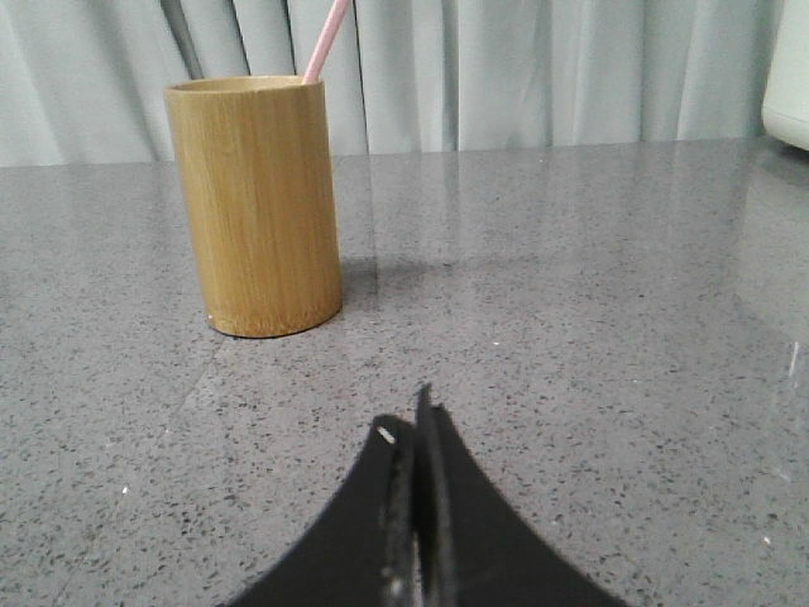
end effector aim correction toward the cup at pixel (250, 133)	7.6 centimeters left / 3.6 centimeters up
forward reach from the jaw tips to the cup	20.7 centimeters
